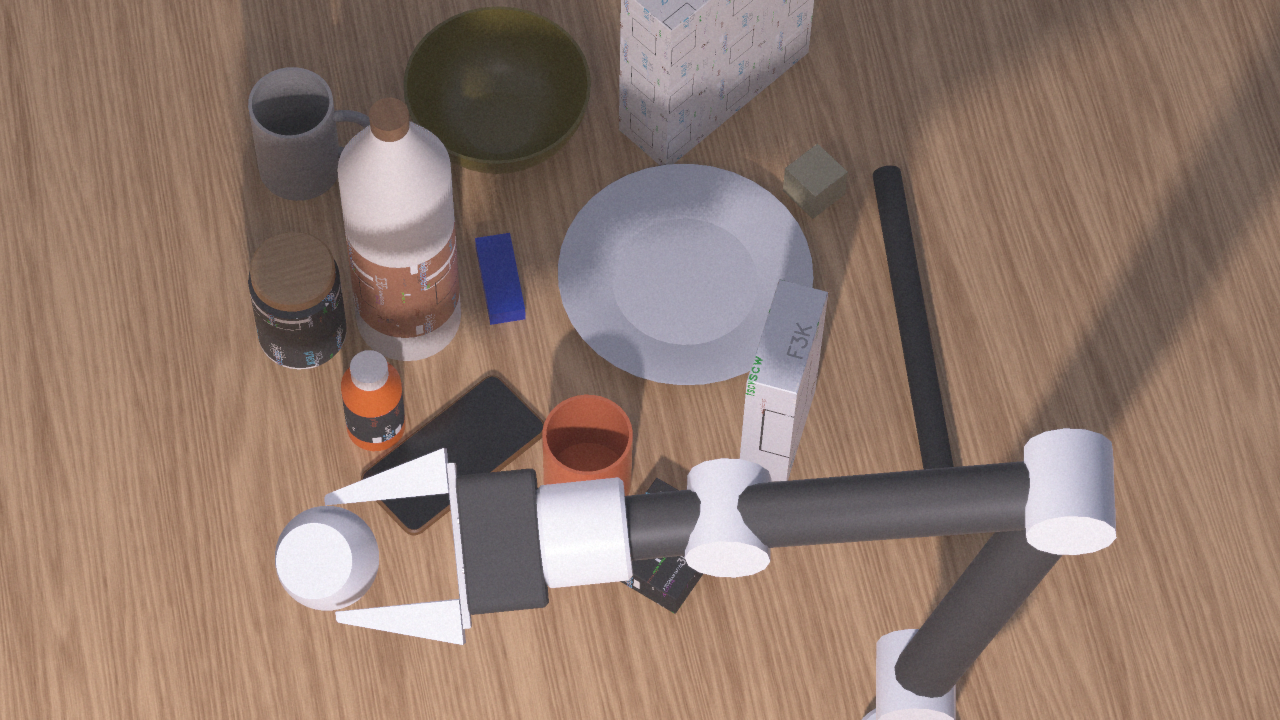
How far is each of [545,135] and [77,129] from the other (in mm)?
406

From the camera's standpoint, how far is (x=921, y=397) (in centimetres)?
267.0

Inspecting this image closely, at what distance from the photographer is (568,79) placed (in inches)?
110.42

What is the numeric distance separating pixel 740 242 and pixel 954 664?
56.8 centimetres

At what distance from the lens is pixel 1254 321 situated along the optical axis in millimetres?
2736

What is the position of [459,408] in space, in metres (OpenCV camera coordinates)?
(-0.149, 0.040, 2.677)

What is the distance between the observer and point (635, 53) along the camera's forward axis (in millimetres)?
2690

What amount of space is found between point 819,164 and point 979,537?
1.168 feet

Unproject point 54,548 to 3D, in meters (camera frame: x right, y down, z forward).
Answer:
(-0.473, 0.152, 2.620)

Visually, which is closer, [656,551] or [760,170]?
[656,551]

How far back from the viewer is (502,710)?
255.8cm

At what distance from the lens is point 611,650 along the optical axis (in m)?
2.584

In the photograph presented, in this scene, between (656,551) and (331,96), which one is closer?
(656,551)

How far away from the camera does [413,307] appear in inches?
103.48

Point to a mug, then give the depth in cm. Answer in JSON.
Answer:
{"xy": [297, 132], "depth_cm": 280.7}

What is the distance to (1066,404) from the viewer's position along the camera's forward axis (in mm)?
2696

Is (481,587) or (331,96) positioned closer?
(481,587)

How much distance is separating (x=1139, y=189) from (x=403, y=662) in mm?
762

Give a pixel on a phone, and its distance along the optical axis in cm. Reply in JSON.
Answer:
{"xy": [470, 441], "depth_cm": 266.2}
